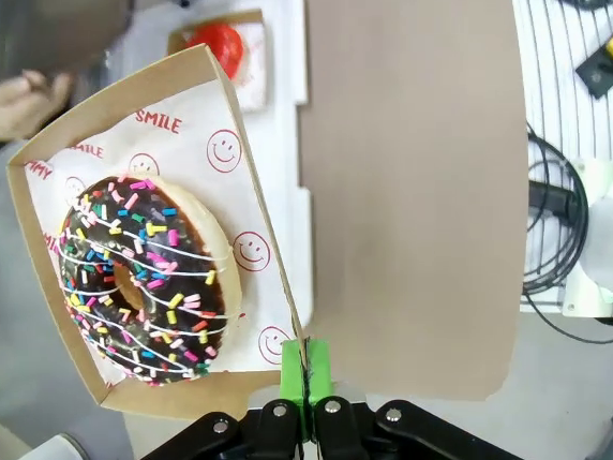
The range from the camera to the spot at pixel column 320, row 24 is 43cm.
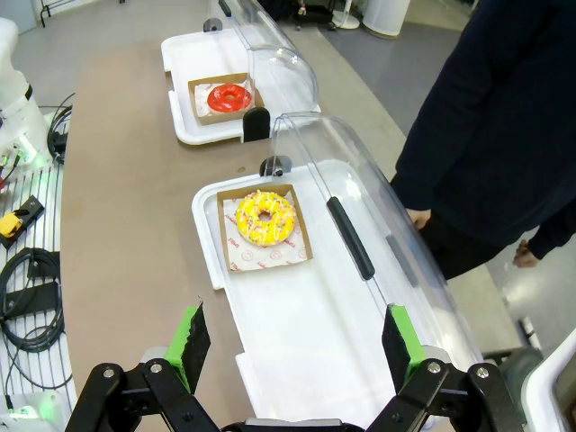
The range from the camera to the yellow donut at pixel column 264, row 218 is 51cm.
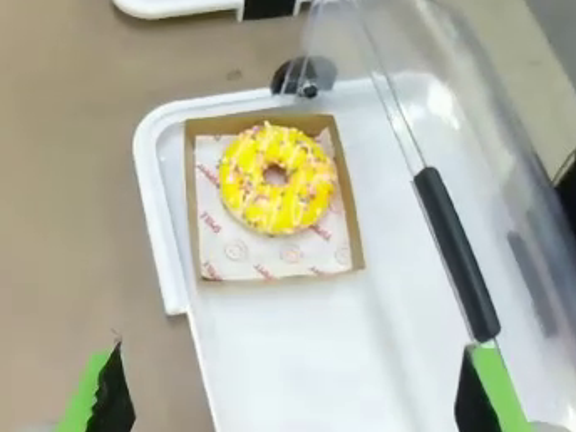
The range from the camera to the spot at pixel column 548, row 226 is 35cm.
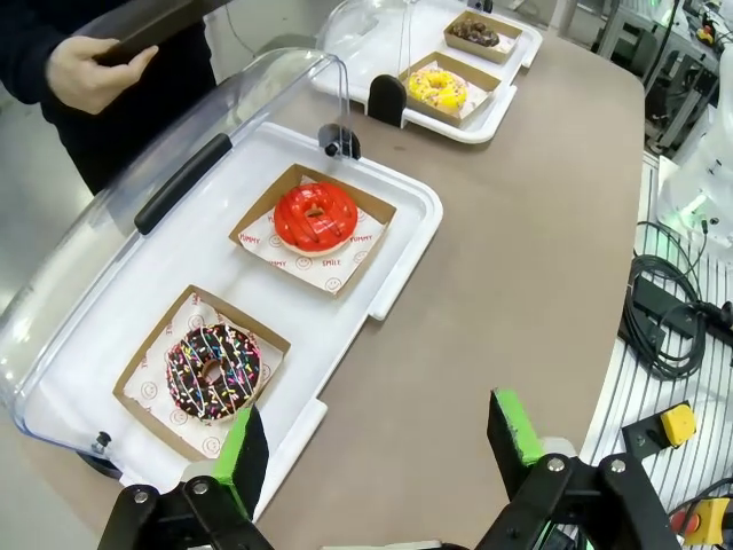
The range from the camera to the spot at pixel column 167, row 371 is 36cm.
